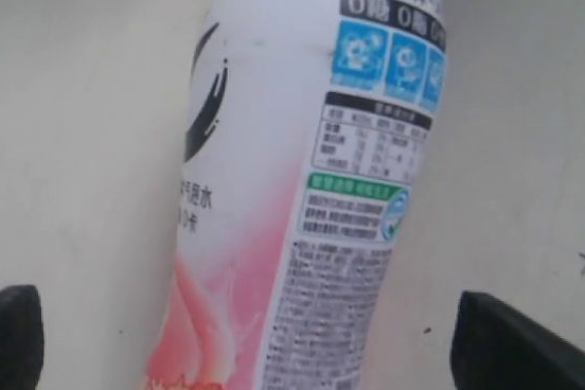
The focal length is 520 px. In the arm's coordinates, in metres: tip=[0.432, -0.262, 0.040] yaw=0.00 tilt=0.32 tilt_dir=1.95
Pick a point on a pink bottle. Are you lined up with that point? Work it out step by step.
Pink bottle: at (273, 222)
Spot straight below the gripper: (257, 324)
Gap right in the image ~ 0.004 m
Gap up in the image ~ 0.024 m
Image right, in the arm's axes = (cos(yaw), sin(yaw)) = (cos(0.00), sin(0.00)) = (1.000, 0.000)
Image up, in the arm's axes = (-sin(yaw), cos(yaw)) = (0.000, 1.000)
Move = gap right * image right + gap up * image up = 0.004 * (1.000, 0.000) + 0.024 * (0.000, 1.000) = (0.004, 0.024) m
Target = tip + move = (0.432, -0.262) + (0.004, 0.024) = (0.436, -0.238) m
Distance to move = sqrt(0.004**2 + 0.024**2) = 0.024 m
Lined up (within 0.02 m)? 0.024 >= 0.02, so no
